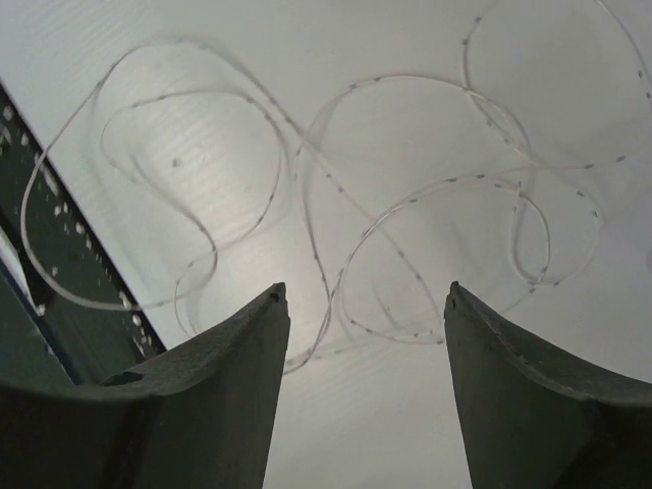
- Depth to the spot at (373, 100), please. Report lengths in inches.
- It's about 9.7 inches away.
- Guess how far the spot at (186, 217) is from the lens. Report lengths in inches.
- Maybe 10.8 inches.
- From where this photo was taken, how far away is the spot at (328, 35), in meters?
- About 0.245 meters.
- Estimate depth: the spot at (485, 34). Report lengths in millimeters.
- Somewhere near 229 millimeters.
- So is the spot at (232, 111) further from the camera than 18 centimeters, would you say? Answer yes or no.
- yes
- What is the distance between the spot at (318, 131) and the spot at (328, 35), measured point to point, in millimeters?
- Just about 53 millimeters.
